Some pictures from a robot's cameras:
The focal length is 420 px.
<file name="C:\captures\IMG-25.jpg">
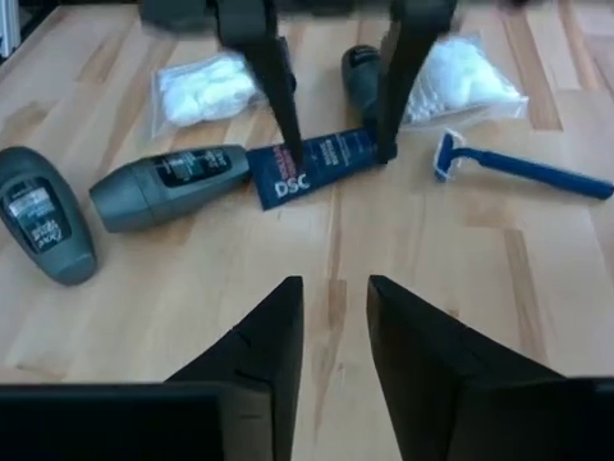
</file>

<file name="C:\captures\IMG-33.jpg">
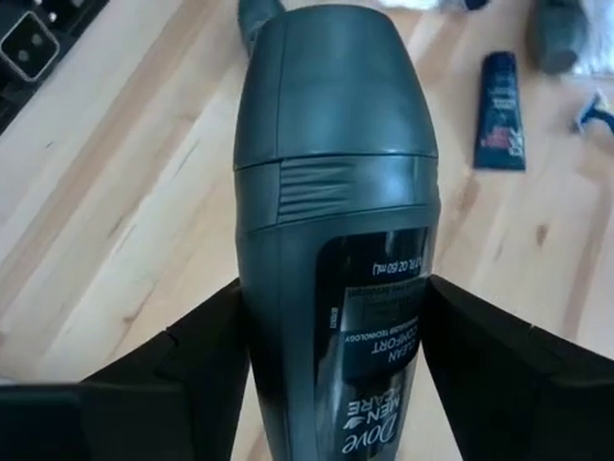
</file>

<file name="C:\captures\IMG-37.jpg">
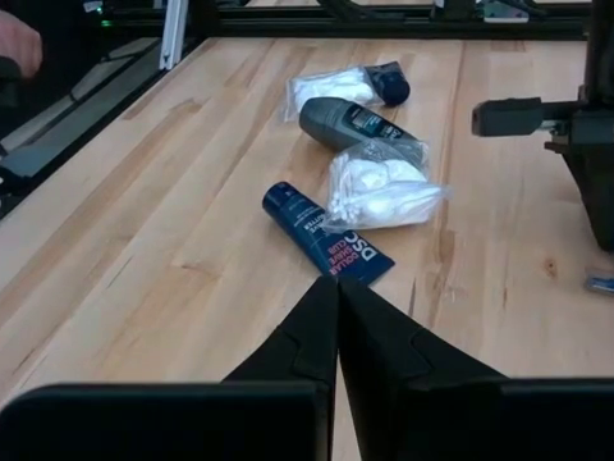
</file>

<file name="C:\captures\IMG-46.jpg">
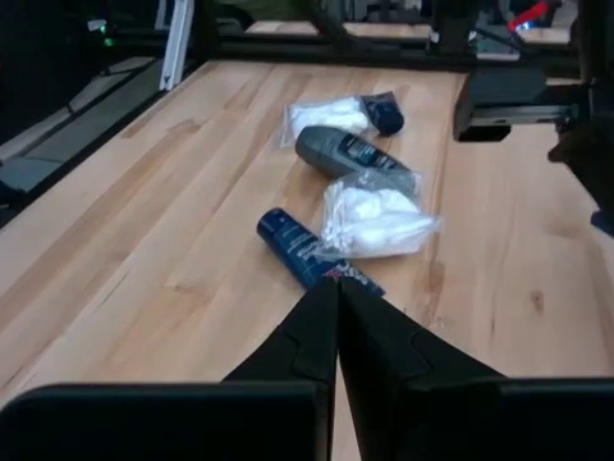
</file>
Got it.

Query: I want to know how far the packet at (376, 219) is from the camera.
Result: 12.0 inches.
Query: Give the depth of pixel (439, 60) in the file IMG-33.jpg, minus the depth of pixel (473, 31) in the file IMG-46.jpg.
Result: -5.8 inches.
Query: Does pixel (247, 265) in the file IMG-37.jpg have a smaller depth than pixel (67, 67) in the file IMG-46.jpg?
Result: Yes.
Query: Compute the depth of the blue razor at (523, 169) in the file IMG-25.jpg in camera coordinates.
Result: 11.1 inches.
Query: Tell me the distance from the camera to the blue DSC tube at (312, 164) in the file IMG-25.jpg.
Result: 11.5 inches.
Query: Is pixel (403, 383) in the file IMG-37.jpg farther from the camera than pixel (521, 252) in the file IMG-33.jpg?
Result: No.
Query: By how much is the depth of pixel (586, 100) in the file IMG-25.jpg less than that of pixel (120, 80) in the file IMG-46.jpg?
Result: 95.8 inches.
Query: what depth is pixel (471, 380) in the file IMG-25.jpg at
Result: 2.3 inches.
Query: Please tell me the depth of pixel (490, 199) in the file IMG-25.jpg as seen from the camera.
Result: 11.2 inches.
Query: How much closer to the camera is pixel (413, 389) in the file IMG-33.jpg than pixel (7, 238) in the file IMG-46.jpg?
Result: 2.3 inches.
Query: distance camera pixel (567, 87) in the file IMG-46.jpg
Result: 8.0 inches.
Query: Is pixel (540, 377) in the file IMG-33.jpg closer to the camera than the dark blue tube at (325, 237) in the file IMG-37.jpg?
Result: Yes.
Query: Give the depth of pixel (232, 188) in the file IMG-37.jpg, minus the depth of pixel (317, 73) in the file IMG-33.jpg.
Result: 11.3 inches.
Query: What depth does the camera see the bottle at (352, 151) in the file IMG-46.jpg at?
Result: 14.3 inches.
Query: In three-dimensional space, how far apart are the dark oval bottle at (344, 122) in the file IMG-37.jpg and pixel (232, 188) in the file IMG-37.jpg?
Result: 4.4 inches.
